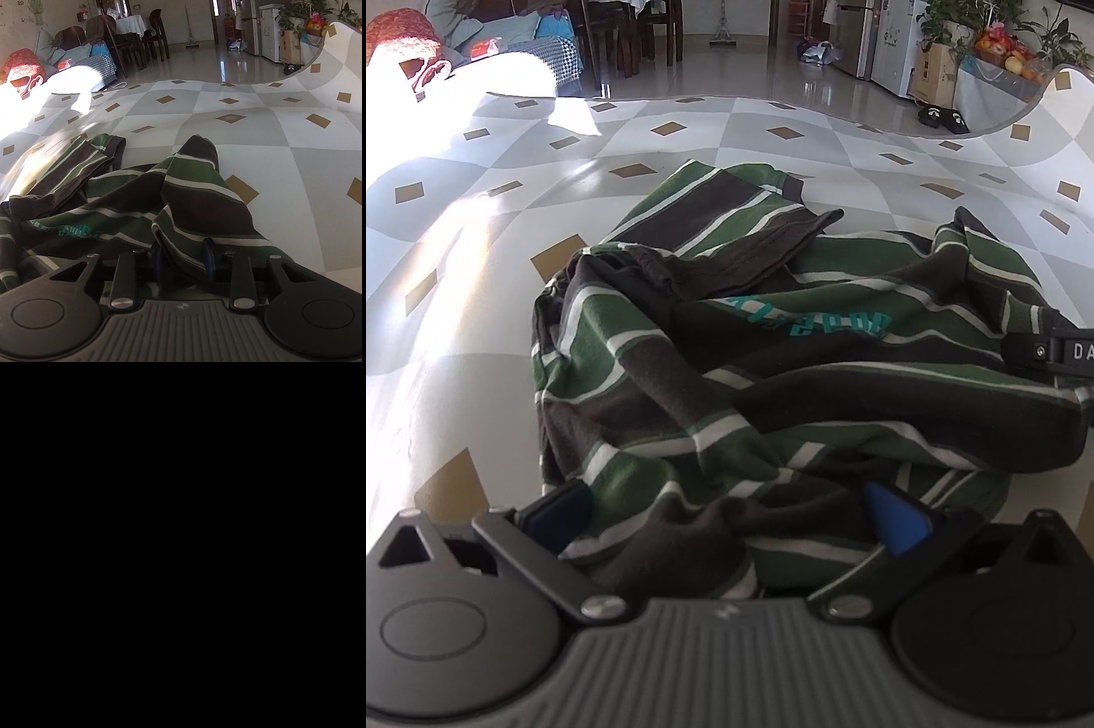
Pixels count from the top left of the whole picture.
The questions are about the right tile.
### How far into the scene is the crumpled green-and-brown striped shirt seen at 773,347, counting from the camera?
19.4 centimetres

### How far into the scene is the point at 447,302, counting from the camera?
27.1 centimetres

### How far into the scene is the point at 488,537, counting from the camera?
7.4 centimetres

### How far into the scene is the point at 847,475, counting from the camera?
14.8 centimetres

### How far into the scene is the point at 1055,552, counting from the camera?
6.3 centimetres

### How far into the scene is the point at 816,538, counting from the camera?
12.6 centimetres

